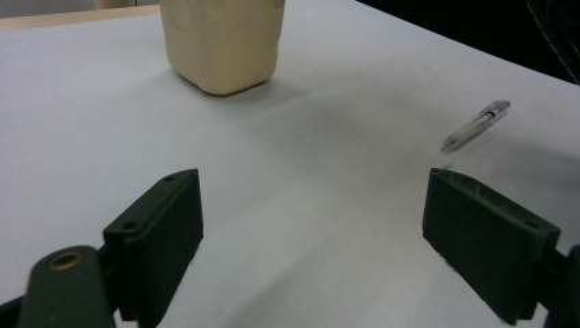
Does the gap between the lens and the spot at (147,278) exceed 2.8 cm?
yes
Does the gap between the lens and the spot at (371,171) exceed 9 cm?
yes
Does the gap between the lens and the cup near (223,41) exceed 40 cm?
no
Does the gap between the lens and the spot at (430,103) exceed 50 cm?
no
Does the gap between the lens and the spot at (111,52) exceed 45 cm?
no
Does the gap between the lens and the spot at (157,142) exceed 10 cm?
yes
